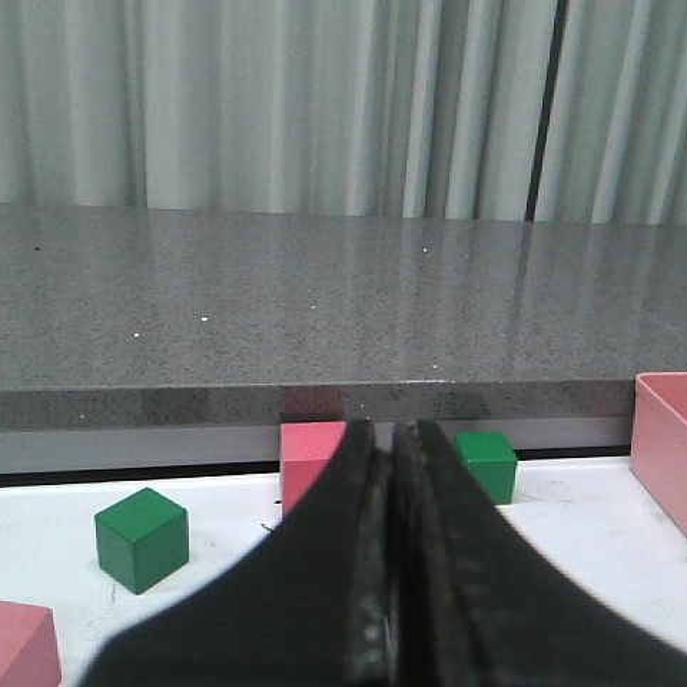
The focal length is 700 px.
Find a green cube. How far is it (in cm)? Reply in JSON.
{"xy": [143, 530], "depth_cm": 51.1}
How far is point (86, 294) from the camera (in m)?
0.80
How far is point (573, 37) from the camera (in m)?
1.21
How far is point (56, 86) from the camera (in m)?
1.10
